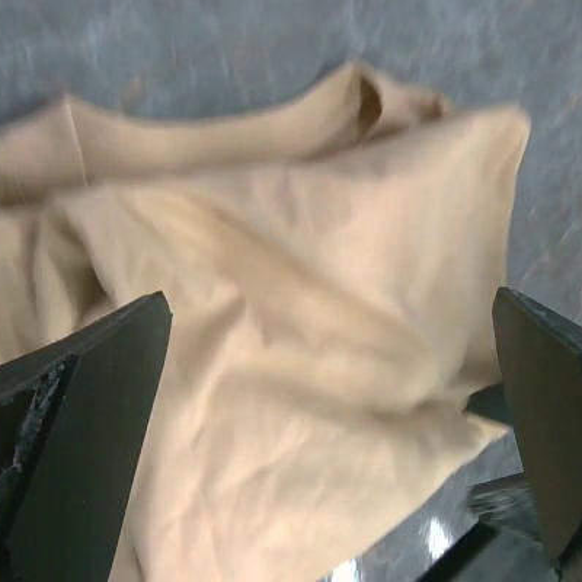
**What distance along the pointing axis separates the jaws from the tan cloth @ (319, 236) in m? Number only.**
0.084

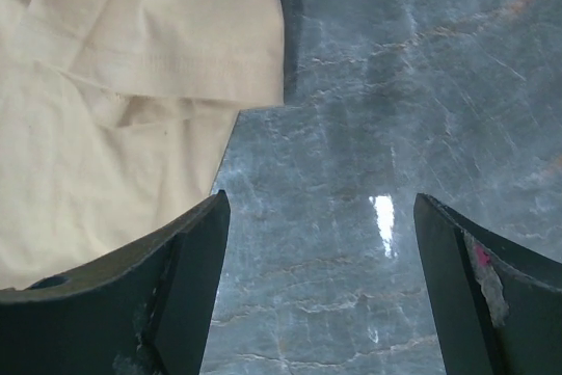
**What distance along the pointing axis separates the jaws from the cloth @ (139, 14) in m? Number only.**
0.122

